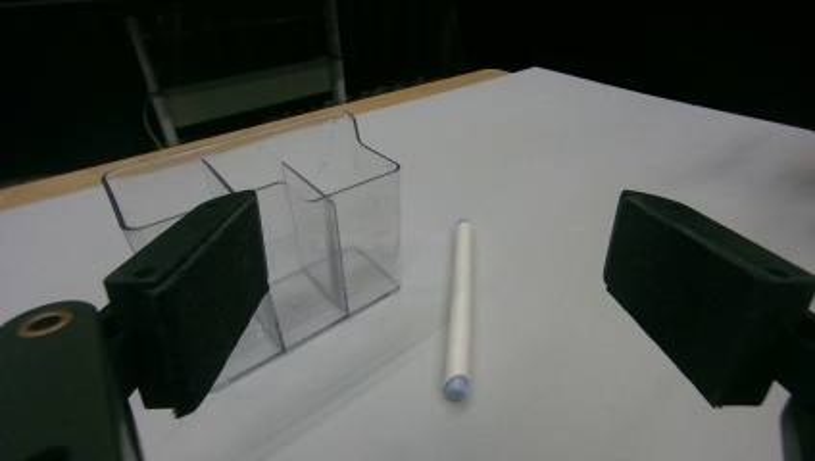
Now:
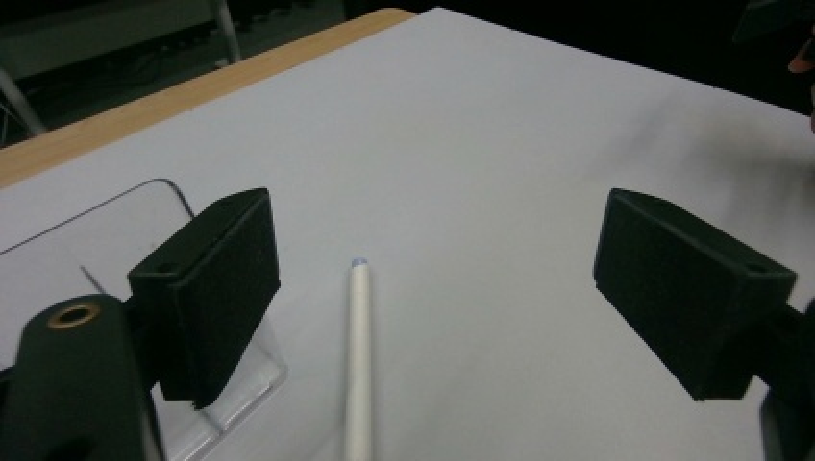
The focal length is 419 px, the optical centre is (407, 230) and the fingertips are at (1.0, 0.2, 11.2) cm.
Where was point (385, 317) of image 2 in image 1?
[482, 262]
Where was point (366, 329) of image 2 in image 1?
[468, 264]
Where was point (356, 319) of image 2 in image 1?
[460, 256]
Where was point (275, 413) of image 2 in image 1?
[390, 313]
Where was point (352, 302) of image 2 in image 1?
[457, 246]
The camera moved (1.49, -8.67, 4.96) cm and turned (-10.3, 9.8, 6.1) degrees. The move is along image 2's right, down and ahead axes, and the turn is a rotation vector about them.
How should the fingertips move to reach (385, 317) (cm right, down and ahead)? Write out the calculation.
Match in image 1: (482, 262)
Lens distortion: small
Without the rotation = (482, 262) rotated by (10.3, -9.8, -6.1) degrees = (409, 182)
Shift in y = 182 - 317 = -135 px
Pixels from centre = 182 - 230 = -48 px
Depth = (focal length · move down - pixels from centre · move ahead) / shift = (419 · (-8.67) - (-48) · 4.96) / (-135) = (-3632.73 - (-238.08)) / (-135) = -3394.65 / (-135) = 25.1 cm
Right of the camera = (x - centre x) · depth / focal length = (385 - 407) · 25.1 / 419 = -1.3 cm
Down from the camera = (y - centre y) · depth / focal length = (317 - 230) · 25.1 / 419 = 5.2 cm
From the fingertips = (right, down, depth) - fingertips = (-1.3, 5.2, 25.1) - (1.0, 0.2, 11.2) = (-2.3, 5.0, 13.9) cm
Between the fingers? no
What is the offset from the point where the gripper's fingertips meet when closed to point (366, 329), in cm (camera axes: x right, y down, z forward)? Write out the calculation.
Match in image 1: (468, 264)
Lens distortion: small
Without the rotation = (468, 264) rotated by (10.3, -9.8, -6.1) degrees = (395, 186)
Shift in y = 186 - 329 = -143 px
Pixels from centre = 186 - 230 = -44 px
Depth = (focal length · move down - pixels from centre · move ahead) / shift = (419 · (-8.67) - (-44) · 4.96) / (-143) = (-3632.73 - (-218.24)) / (-143) = -3414.49 / (-143) = 23.9 cm
Right of the camera = (x - centre x) · depth / focal length = (366 - 407) · 23.9 / 419 = -2.3 cm
Down from the camera = (y - centre y) · depth / focal length = (329 - 230) · 23.9 / 419 = 5.6 cm
From the fingertips = (right, down, depth) - fingertips = (-2.3, 5.6, 23.9) - (1.0, 0.2, 11.2) = (-3.3, 5.4, 12.7) cm
Between the fingers? no
